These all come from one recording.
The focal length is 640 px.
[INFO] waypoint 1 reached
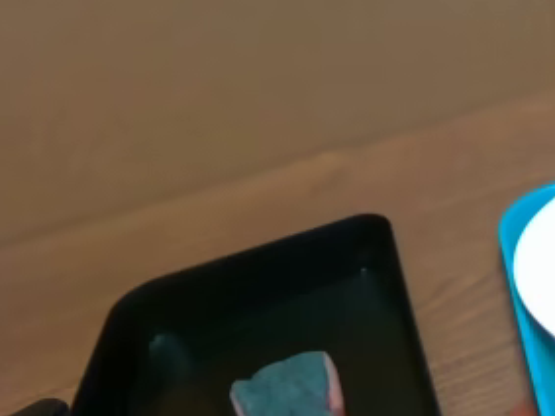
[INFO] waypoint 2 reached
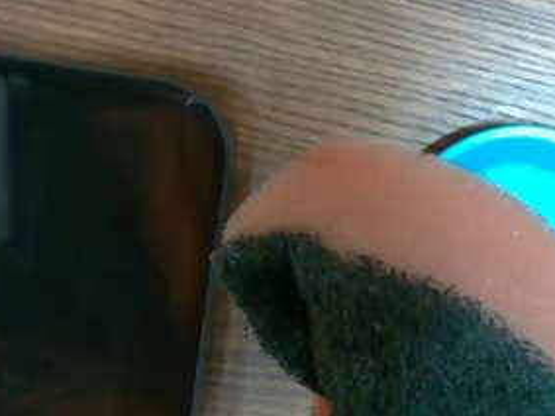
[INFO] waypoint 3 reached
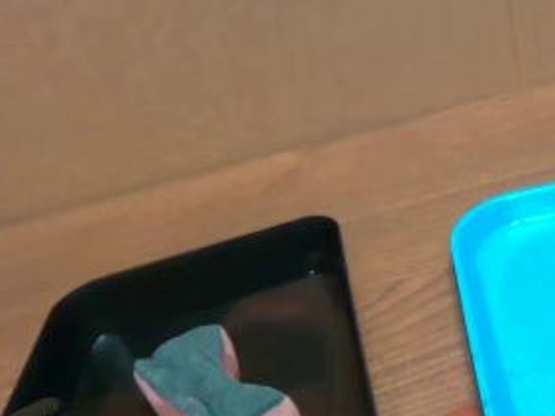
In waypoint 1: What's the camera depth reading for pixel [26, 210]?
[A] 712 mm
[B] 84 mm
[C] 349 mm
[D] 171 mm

[A]

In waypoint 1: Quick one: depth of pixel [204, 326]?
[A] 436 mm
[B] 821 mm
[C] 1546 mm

[A]

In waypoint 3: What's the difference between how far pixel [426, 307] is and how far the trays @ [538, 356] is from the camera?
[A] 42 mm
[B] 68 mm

[B]

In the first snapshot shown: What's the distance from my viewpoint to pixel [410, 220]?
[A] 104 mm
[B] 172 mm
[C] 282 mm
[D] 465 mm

[D]

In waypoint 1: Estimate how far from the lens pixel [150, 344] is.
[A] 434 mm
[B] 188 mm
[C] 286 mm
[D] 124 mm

[A]

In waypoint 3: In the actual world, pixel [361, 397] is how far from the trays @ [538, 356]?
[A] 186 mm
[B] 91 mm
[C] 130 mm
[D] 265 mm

[B]

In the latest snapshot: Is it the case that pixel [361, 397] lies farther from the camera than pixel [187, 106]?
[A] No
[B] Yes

[A]

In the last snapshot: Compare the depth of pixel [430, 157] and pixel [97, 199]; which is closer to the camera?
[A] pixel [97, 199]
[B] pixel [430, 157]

[B]

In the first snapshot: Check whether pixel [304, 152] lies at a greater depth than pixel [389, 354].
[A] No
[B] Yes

[B]

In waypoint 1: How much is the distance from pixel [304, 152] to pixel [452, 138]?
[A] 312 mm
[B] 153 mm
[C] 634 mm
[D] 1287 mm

[B]

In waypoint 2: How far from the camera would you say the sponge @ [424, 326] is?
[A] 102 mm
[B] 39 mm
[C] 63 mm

[C]

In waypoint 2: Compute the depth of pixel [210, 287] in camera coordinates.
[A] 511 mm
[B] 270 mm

[B]

